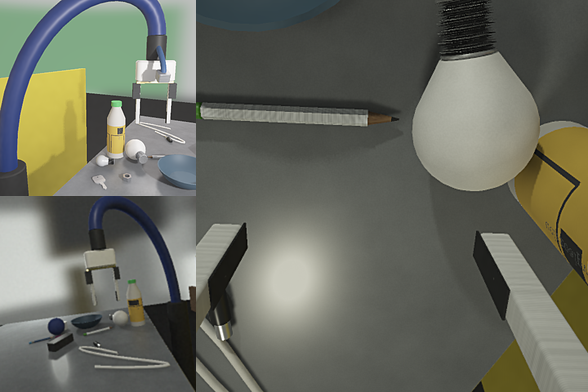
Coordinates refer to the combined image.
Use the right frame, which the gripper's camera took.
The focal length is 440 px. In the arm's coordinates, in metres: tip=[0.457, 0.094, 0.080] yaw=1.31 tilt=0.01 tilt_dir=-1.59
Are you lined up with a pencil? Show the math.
Pencil: pixel (281, 114)
Going straight down, the gripper lands at: (364, 155)
Offset right in the image ≈ -0.045 m
Offset up in the image ≈ 0.023 m
Image right, in the arm's axes = (cos(yaw), sin(yaw)) = (cos(1.31), sin(1.31)) = (0.258, 0.966)
Image up, in the arm's axes = (-sin(yaw), cos(yaw)) = (-0.966, 0.258)
Move = offset right * image right + offset up * image up = -0.045 * (0.258, 0.966) + 0.023 * (-0.966, 0.258) = (-0.034, -0.038) m
New position = tip + move = (0.457, 0.094) + (-0.034, -0.038) = (0.423, 0.056) m
Distance to move = sqrt((-0.034)^2 + (-0.038)^2) = 0.051 m
Lined up (within 0.02 m)? 0.051 >= 0.02, so no
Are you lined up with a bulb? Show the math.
Bulb: pixel (473, 107)
Going straight down, the gripper lands at: (364, 155)
Offset right in the image ≈ 0.045 m
Offset up in the image ≈ 0.038 m
Image right, in the arm's axes = (cos(yaw), sin(yaw)) = (cos(1.31), sin(1.31)) = (0.258, 0.966)
Image up, in the arm's axes = (-sin(yaw), cos(yaw)) = (-0.966, 0.258)
Move = offset right * image right + offset up * image up = 0.045 * (0.258, 0.966) + 0.038 * (-0.966, 0.258) = (-0.025, 0.053) m
New position = tip + move = (0.457, 0.094) + (-0.025, 0.053) = (0.432, 0.147) m
Distance to move = sqrt((-0.025)^2 + 0.053^2) = 0.059 m
Lined up (within 0.02 m)? 0.059 >= 0.02, so no
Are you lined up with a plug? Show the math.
Plug: pixel (221, 318)
Going straight down, the gripper lands at: (364, 155)
Offset right in the image ≈ -0.085 m
Offset up in the image ≈ -0.104 m
Image right, in the arm's axes = (cos(yaw), sin(yaw)) = (cos(1.31), sin(1.31)) = (0.258, 0.966)
Image up, in the arm's axes = (-sin(yaw), cos(yaw)) = (-0.966, 0.258)
Move = offset right * image right + offset up * image up = -0.085 * (0.258, 0.966) + (-0.104) * (-0.966, 0.258) = (0.079, -0.109) m
New position = tip + move = (0.457, 0.094) + (0.079, -0.109) = (0.536, -0.015) m
Distance to move = sqrt(0.079^2 + (-0.109)^2) = 0.135 m
Lined up (within 0.02 m)? 0.135 >= 0.02, so no
